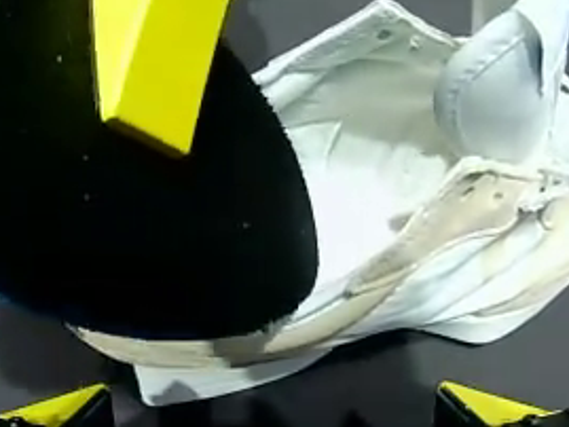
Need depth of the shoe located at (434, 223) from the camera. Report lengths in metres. Somewhere near 0.108 m.
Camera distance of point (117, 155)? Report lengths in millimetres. It's 63 mm away.
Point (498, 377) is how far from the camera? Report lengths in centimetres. Somewhere near 18.9 cm.
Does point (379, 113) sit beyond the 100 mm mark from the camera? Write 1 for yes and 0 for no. 1
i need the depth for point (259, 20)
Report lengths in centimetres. The camera is 28.4 cm from point (259, 20).
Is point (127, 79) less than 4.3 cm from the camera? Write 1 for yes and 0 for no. 0
